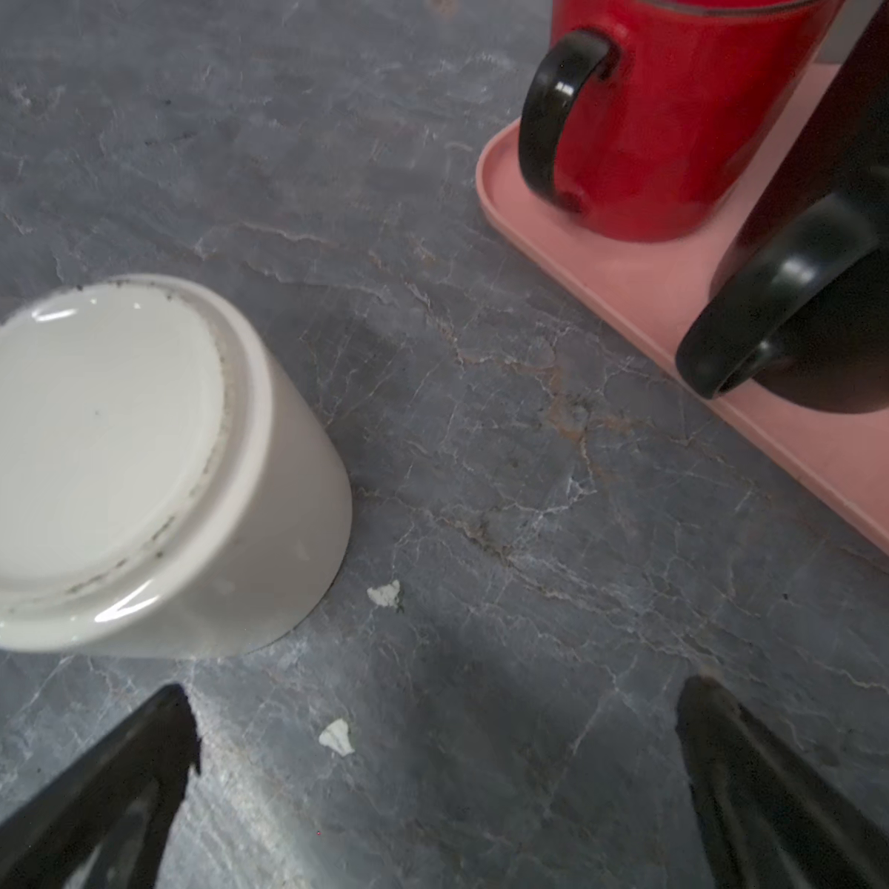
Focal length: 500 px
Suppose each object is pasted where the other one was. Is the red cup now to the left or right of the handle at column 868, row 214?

Right

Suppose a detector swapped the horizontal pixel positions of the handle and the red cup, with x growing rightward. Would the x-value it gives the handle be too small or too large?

Too small

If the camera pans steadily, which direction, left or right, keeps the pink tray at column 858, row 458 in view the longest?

Right

